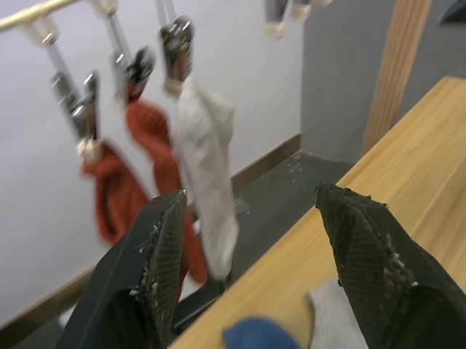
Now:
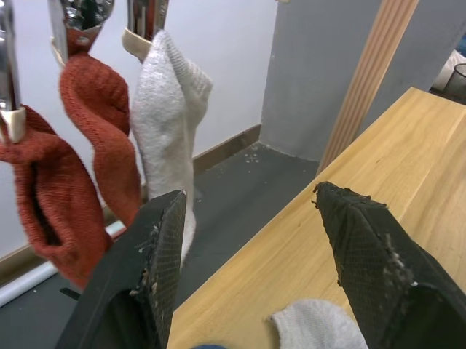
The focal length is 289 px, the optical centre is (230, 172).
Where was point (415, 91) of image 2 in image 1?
[449, 79]
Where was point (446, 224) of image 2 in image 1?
out of view
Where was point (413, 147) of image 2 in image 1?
[446, 135]
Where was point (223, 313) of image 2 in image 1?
[267, 293]
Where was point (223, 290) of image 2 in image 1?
[266, 274]
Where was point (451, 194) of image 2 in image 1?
out of view
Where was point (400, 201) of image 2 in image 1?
[432, 188]
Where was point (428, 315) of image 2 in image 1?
on the gripper
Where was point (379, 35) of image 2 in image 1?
[399, 34]
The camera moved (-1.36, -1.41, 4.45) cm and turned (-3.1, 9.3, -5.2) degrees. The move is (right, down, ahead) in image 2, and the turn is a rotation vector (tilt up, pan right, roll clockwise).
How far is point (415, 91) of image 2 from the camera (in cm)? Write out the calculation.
Same point in image 1: (449, 79)
Lens distortion: too large to triangulate
Depth by eye ~ 50.4 cm
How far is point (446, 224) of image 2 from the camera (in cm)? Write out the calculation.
Same point in image 1: out of view, so can't triangulate
Depth by eye ~ 29.6 cm
